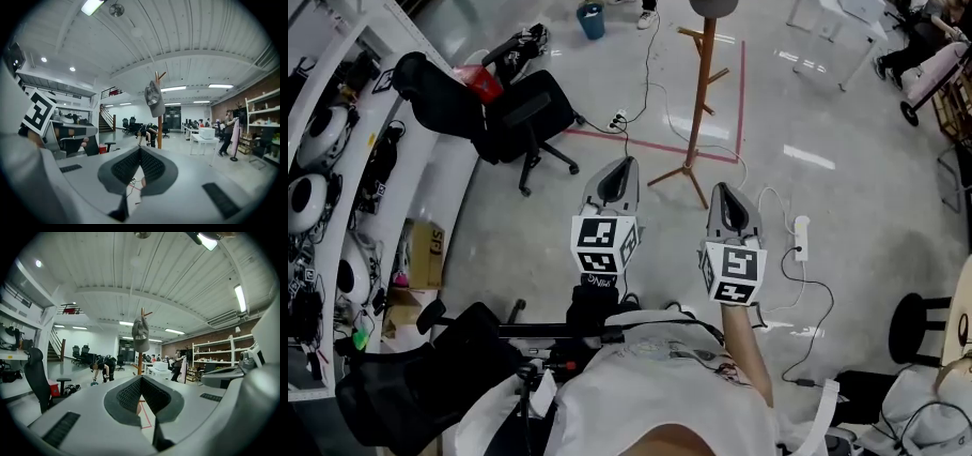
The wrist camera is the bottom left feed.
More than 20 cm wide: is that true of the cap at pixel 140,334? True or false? false
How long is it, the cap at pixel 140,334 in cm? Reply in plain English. The longest side of the cap at pixel 140,334 is approximately 26.2 cm.
